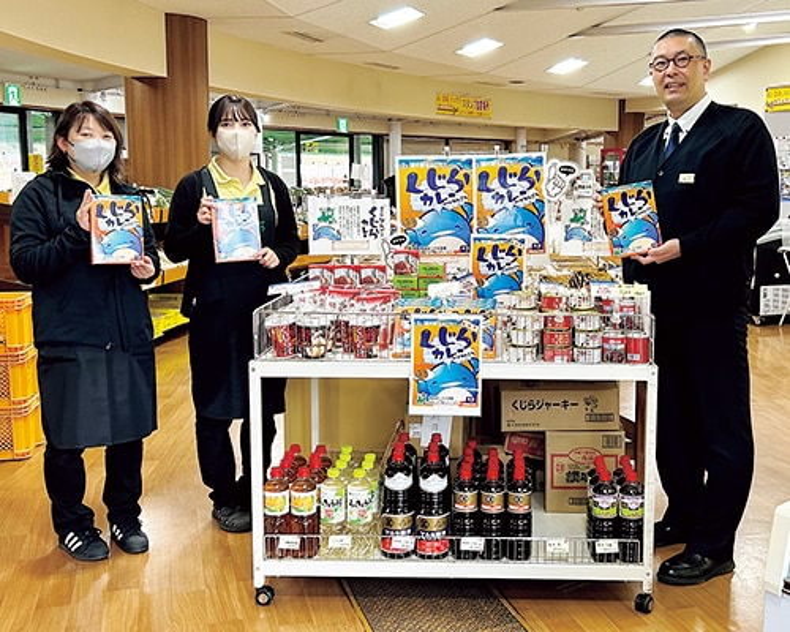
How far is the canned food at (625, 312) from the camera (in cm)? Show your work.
Edges: (626, 297), (625, 330)
Real span ≈ 9.3 cm
Span in pixels = √((626 − 625)² + (330 − 297)²) = 33 px
Focal length ≈ 890 px
Depth = focal length × real span / span in pixels = 890 × 9.3 / 33 = 250.8 cm
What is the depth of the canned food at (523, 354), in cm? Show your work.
Edges: (505, 353), (537, 354)
Real span ≈ 9.2 cm
Span in pixels = √((537 − 505)² + (354 − 353)²) = 32 px
Depth = focal length × real span / span in pixels = 890 × 9.2 / 32 = 255.9 cm
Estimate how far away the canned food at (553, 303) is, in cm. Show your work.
Edges: (539, 303), (567, 303)
Real span ≈ 8.2 cm
Span in pixels = 567 − 539 = 28 px
Depth = focal length × real span / span in pixels = 890 × 8.2 / 28 = 260.6 cm
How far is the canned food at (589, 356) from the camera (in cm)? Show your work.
Edges: (573, 355), (601, 355)
Real span ≈ 8.1 cm
Span in pixels = 601 − 573 = 28 px
Depth = focal length × real span / span in pixels = 890 × 8.1 / 28 = 257.5 cm
